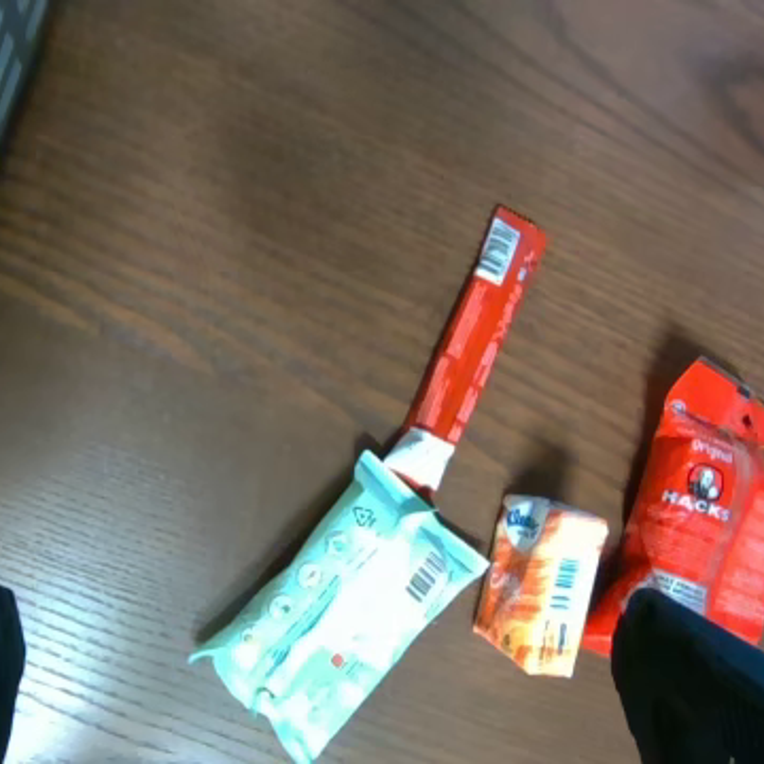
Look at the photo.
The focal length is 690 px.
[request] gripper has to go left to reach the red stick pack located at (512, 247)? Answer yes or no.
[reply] no
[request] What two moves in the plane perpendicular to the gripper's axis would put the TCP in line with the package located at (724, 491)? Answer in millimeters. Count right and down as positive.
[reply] [201, 122]
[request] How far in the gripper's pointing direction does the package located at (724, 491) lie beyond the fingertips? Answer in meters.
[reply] 0.206
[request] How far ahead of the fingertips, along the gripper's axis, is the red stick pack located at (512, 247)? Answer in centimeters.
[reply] 27.8
